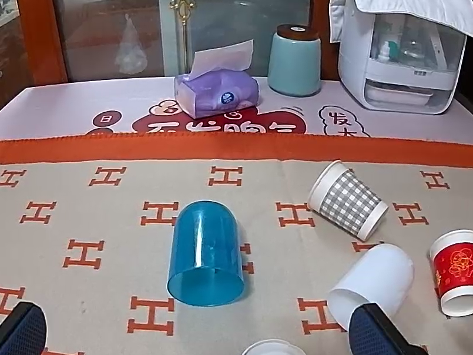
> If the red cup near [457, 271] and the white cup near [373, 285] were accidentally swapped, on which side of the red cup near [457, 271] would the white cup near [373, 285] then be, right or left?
right
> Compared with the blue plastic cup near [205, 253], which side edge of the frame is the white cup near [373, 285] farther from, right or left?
left
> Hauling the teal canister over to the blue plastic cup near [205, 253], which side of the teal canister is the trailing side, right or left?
right
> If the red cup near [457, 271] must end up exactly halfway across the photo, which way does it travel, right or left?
left
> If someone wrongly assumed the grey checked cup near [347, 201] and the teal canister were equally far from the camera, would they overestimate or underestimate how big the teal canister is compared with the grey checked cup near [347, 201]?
underestimate
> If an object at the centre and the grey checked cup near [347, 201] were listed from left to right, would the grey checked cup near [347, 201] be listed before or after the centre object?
after
